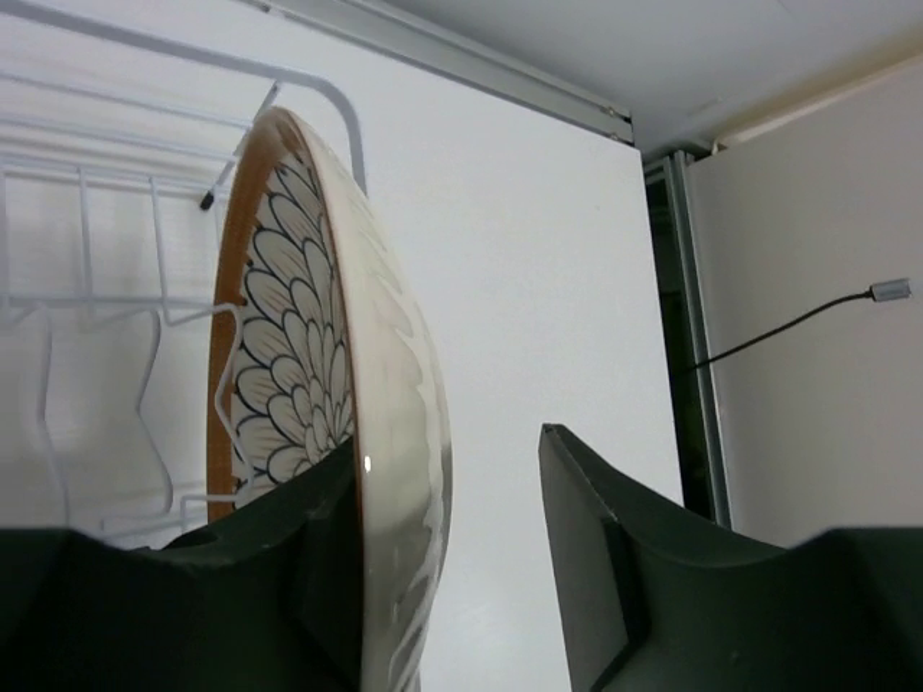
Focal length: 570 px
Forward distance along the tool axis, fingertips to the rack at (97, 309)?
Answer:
About 0.12 metres.
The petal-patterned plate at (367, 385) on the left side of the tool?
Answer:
Yes.
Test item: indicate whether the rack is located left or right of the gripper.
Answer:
Left.
